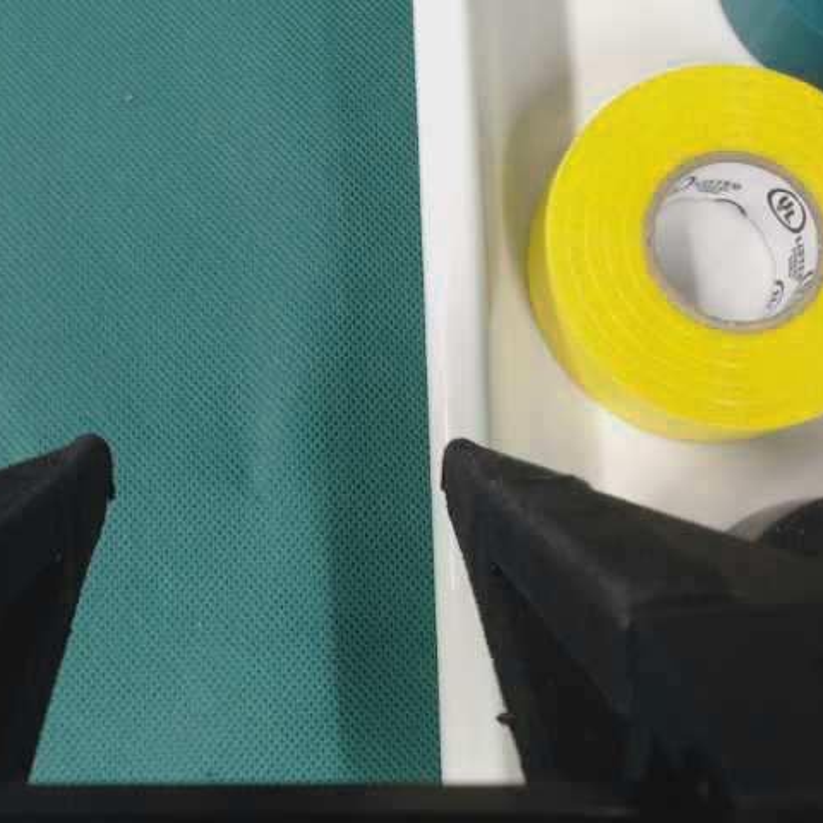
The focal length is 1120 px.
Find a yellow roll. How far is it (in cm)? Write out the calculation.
Pixel: (619, 328)
Edge pixels: (693, 67), (693, 438)
Span in the image = 438 - 67 = 371 px
Real span ≈ 7.4 cm
Depth = focal length * real span / span in the image = 1120 * 7.4 / 371 = 22.3 cm
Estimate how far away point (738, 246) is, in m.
0.236
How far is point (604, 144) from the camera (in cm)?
21.9
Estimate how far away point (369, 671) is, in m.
0.218
